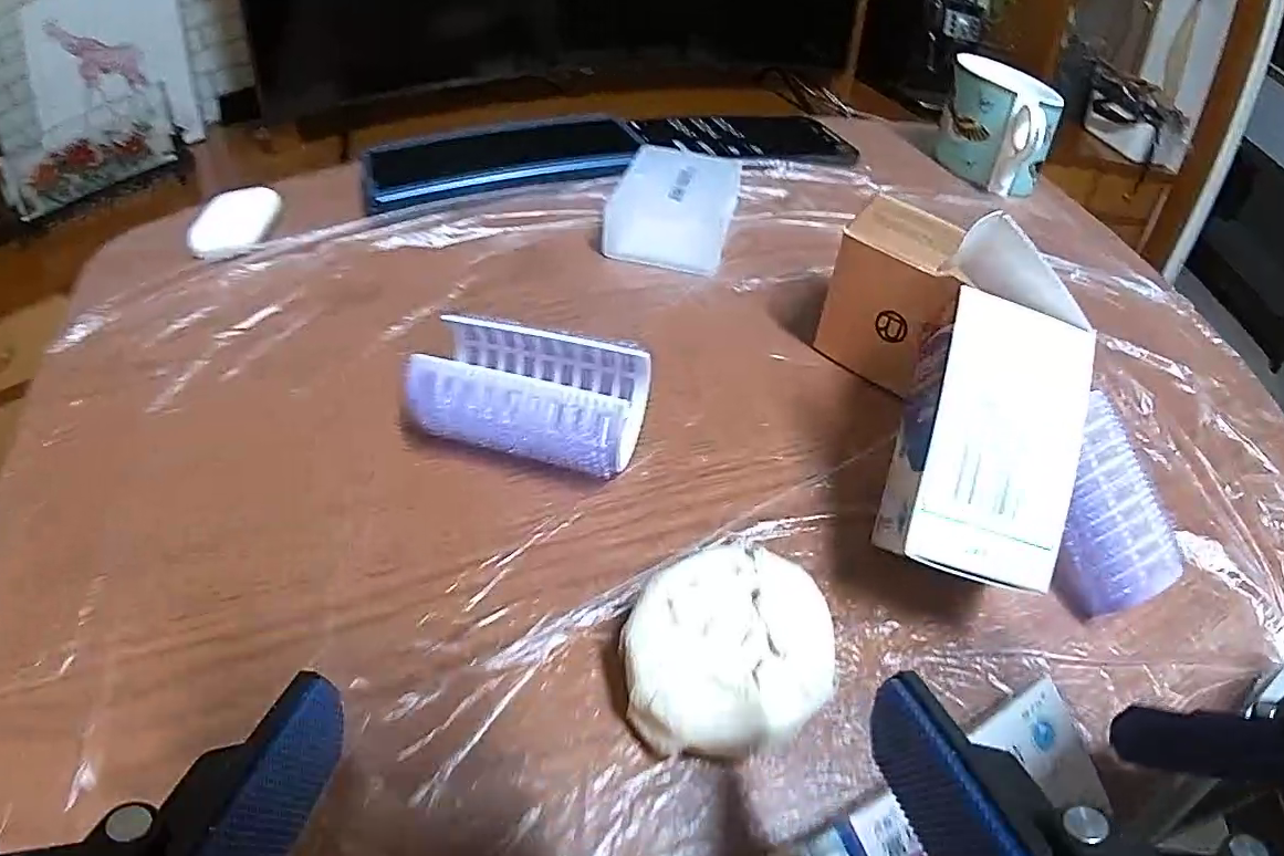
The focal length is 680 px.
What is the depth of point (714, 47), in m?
1.131
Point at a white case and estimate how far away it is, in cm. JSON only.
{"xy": [236, 220], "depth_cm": 29.9}
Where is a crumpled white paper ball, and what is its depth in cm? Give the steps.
Pixel: (730, 651)
Edge pixels: (719, 544), (737, 760)
Size in pixels = sqrt((737 - 719)^2 + (760 - 544)^2) = 217 px
Actual size: about 5.4 cm
Distance from the camera = focal length * actual size / size in pixels = 680 * 5.4 / 217 = 16.9 cm
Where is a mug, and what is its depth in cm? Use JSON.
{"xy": [997, 124], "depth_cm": 34.2}
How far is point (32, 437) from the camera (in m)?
0.226
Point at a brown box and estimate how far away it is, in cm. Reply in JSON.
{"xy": [886, 294], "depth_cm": 22.3}
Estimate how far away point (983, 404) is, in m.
0.158
